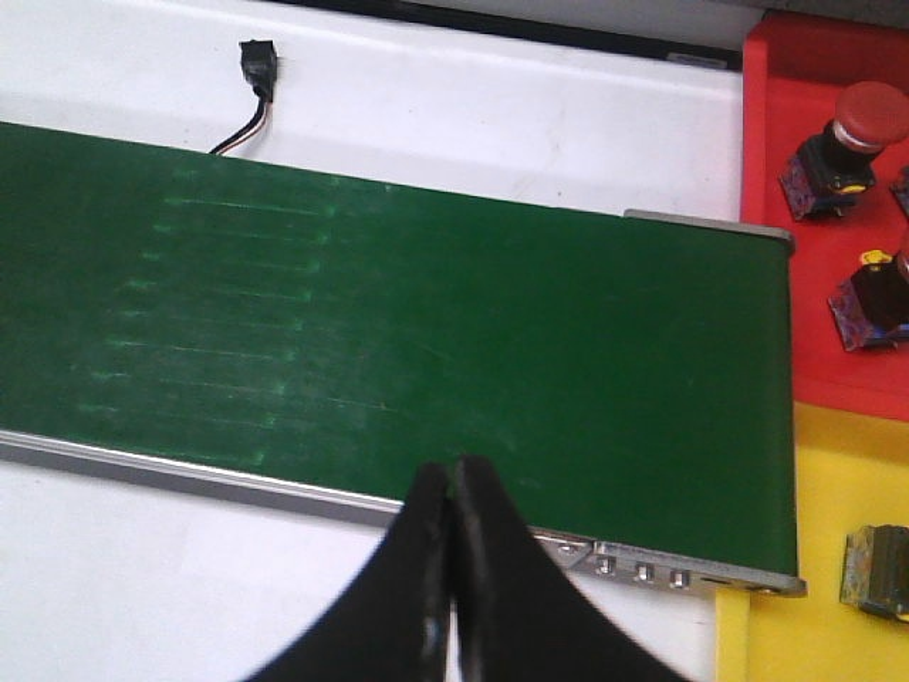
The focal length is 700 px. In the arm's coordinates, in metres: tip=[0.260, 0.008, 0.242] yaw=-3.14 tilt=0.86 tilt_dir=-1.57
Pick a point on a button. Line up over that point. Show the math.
Button: pixel (878, 571)
Going straight down, the gripper lands at: (470, 621)
Offset right in the image ≈ 0.173 m
Offset up in the image ≈ 0.021 m
Image right, in the arm's axes = (cos(yaw), sin(yaw)) = (cos(-3.14), sin(-3.14)) = (-1.000, -0.002)
Image up, in the arm's axes = (-sin(yaw), cos(yaw)) = (0.002, -1.000)
Move = offset right × image right + offset up × image up = 0.173 × (-1.000, -0.002) + 0.021 × (0.002, -1.000) = (-0.173, -0.021) m
Target = tip + move = (0.260, 0.008) + (-0.173, -0.021) = (0.087, -0.013) m
Length of the move = √((-0.173)² + (-0.021)²) = 0.174 m
Already lined up (within 0.02 m)? 0.174 ≥ 0.02, so no
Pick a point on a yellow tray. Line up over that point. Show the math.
Yellow tray: pixel (824, 539)
Going straight down, the gripper lands at: (470, 621)
Offset right in the image ≈ 0.167 m
Offset up in the image ≈ 0.041 m
Image right, in the arm's axes = (cos(yaw), sin(yaw)) = (cos(-3.14), sin(-3.14)) = (-1.000, -0.002)
Image up, in the arm's axes = (-sin(yaw), cos(yaw)) = (0.002, -1.000)
Move = offset right × image right + offset up × image up = 0.167 × (-1.000, -0.002) + 0.041 × (0.002, -1.000) = (-0.167, -0.041) m
Target = tip + move = (0.260, 0.008) + (-0.167, -0.041) = (0.093, -0.033) m
Length of the move = √((-0.167)² + (-0.041)²) = 0.172 m
Already lined up (within 0.02 m)? 0.172 ≥ 0.02, so no
